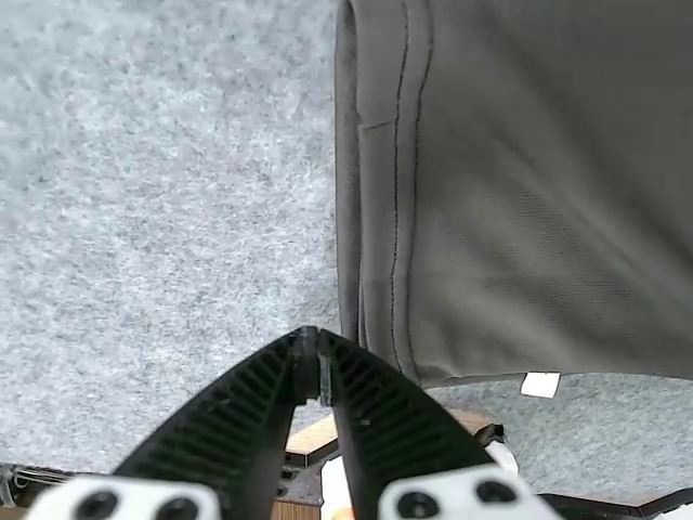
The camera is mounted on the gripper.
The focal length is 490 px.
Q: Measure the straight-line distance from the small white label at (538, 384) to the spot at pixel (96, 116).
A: 212 millimetres.
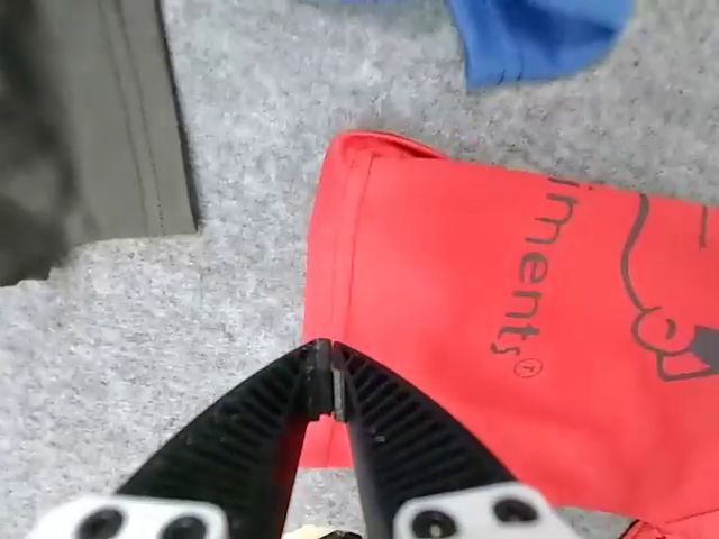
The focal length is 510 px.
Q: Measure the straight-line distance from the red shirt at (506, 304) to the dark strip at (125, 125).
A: 149 millimetres.
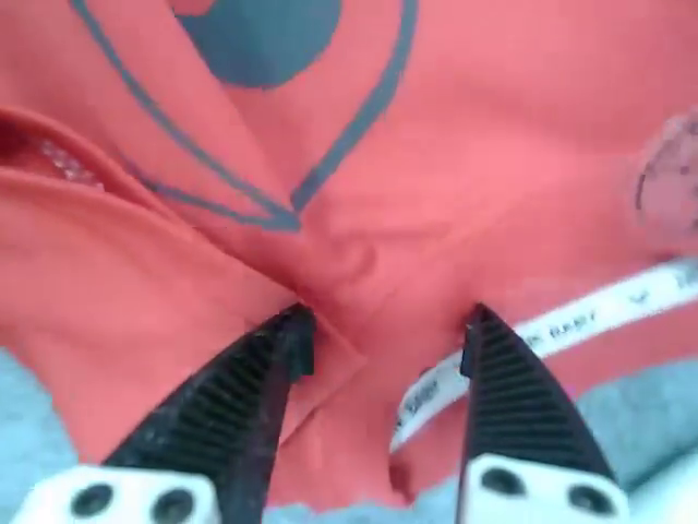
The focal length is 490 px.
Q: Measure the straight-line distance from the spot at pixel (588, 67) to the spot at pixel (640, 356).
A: 77 millimetres.
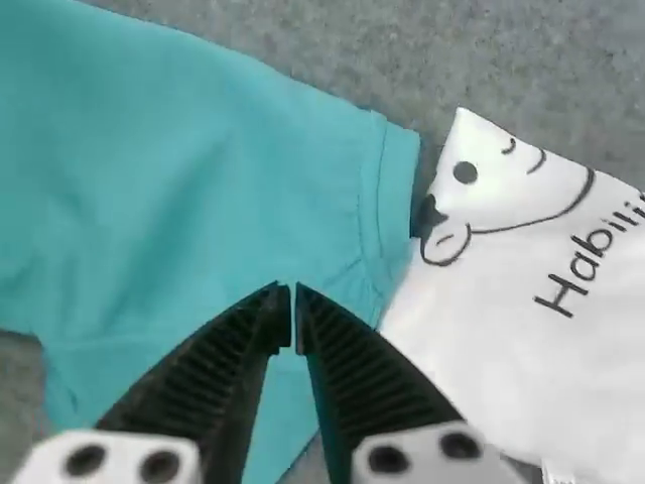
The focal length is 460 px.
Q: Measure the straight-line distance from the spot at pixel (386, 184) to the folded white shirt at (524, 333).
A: 98 millimetres.
